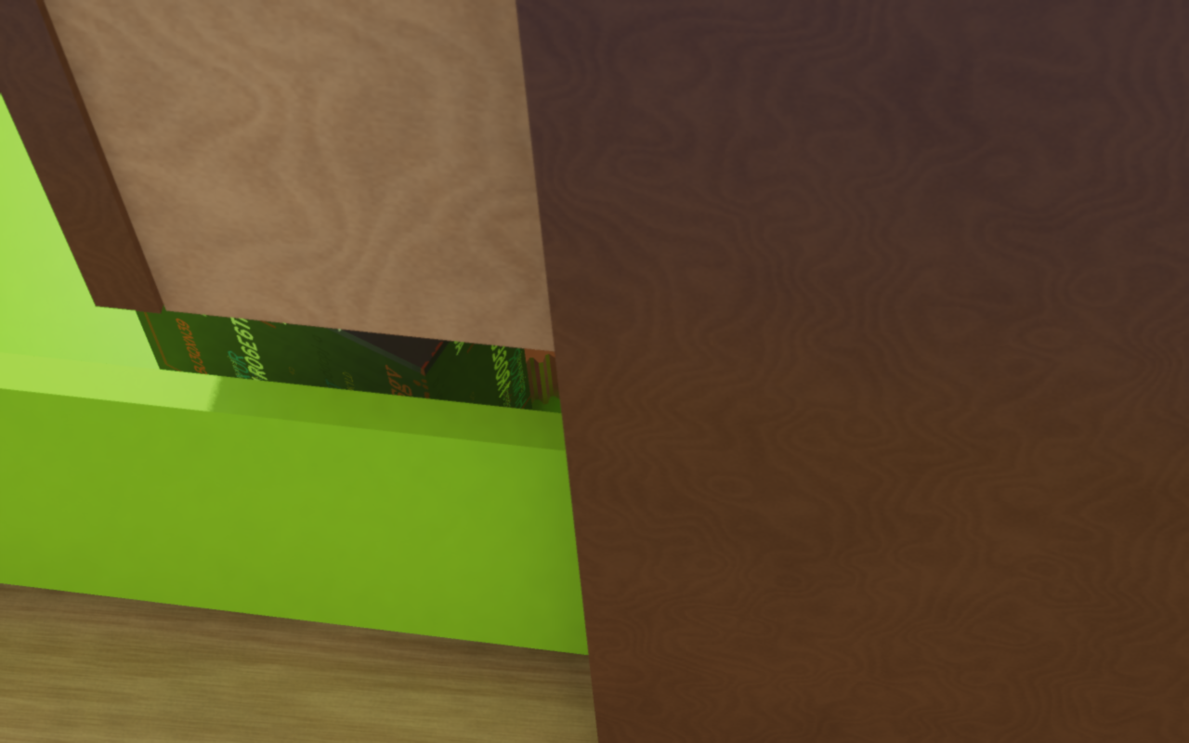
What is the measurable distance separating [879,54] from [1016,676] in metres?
0.181

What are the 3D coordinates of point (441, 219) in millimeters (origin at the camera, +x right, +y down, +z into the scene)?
(-24, -24, 333)

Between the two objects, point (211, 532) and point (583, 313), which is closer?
point (583, 313)

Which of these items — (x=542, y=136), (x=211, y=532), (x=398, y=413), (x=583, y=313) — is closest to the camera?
(x=542, y=136)

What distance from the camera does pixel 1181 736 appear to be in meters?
0.412

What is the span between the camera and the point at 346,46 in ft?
0.982

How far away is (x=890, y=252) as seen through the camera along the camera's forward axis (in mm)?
288

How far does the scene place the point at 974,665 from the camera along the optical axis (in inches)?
15.67

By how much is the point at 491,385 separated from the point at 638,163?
184 millimetres

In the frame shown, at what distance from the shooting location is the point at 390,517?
42.6 cm

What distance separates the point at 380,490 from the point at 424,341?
1.27 inches

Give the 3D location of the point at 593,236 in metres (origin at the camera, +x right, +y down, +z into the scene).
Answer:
(0.000, -0.019, 0.296)

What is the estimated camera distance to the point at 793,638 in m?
0.400

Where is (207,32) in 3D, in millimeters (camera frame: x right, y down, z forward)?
(-56, -49, 301)

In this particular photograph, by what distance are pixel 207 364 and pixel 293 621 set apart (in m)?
0.064

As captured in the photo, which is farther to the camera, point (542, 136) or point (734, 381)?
point (734, 381)

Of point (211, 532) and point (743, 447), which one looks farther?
point (211, 532)

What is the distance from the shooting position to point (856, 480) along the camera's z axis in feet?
1.129

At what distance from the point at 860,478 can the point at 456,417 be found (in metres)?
0.088

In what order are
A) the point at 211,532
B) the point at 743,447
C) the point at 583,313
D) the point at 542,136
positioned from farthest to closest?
1. the point at 211,532
2. the point at 743,447
3. the point at 583,313
4. the point at 542,136

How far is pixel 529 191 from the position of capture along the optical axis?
323 millimetres

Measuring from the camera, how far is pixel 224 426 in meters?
0.403

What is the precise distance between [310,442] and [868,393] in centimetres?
12.8
